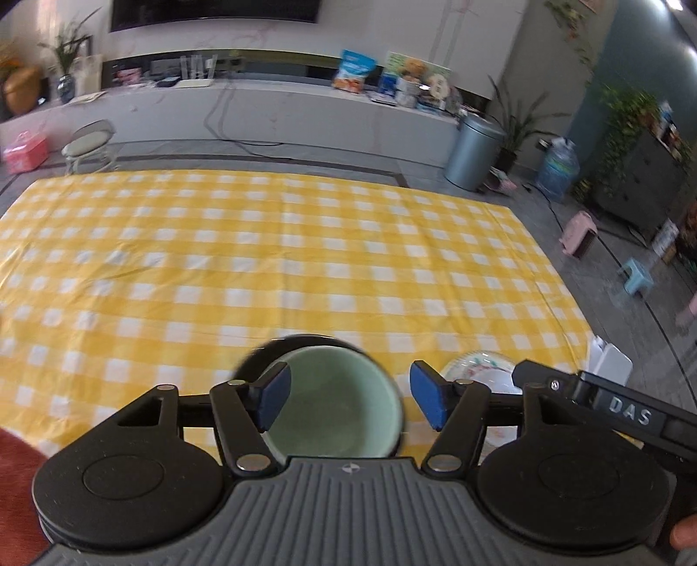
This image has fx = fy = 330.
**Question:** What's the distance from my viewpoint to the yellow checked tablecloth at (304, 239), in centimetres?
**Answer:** 46 cm.

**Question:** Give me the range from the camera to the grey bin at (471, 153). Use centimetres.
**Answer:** Roughly 155 cm.

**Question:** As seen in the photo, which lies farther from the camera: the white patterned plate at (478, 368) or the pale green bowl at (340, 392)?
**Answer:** Looks like the white patterned plate.

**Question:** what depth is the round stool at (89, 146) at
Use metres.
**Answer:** 1.00 m from the camera.

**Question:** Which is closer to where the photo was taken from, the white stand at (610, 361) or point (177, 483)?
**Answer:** Going with point (177, 483).

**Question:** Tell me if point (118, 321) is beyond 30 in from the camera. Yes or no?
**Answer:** No

